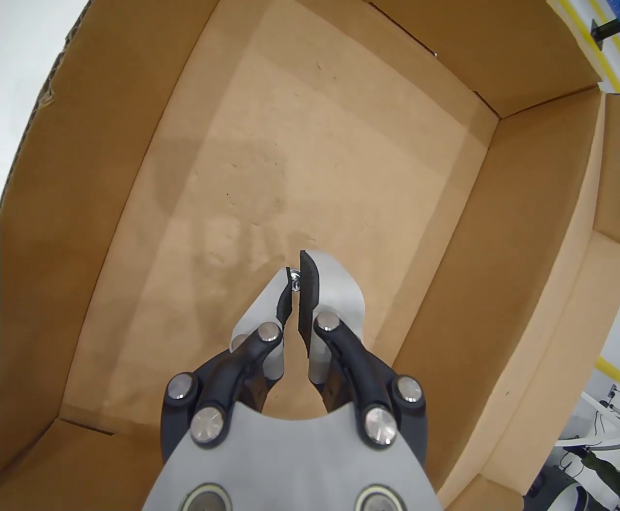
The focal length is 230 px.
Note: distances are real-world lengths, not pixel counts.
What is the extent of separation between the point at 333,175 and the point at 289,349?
12.1 cm

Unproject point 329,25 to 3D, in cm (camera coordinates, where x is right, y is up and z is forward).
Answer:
(1.7, 14.3, 13.7)

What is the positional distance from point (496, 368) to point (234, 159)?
0.642 ft

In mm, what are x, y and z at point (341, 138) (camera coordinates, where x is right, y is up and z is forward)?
(26, 74, 150)

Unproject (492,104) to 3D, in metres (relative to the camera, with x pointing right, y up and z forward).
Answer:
(0.154, 0.120, 0.173)

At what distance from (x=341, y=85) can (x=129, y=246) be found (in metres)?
0.160

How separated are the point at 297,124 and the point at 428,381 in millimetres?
195

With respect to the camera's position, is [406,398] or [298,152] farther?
[298,152]

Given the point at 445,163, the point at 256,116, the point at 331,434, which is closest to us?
the point at 331,434

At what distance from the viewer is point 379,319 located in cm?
17.6

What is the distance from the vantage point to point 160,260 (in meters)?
0.133

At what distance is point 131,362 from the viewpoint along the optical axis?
136 mm

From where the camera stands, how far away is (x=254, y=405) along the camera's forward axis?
0.254ft

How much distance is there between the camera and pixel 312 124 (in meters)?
0.144

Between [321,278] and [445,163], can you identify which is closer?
[321,278]

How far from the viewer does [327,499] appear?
4.4cm

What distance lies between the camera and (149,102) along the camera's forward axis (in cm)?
10.6

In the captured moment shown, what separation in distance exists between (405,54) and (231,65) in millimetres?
119

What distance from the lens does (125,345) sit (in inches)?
5.27

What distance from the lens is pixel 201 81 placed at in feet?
0.406

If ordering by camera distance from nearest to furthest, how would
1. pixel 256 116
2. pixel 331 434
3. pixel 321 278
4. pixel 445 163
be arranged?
pixel 331 434 < pixel 321 278 < pixel 256 116 < pixel 445 163

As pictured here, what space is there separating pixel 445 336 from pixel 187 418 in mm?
167
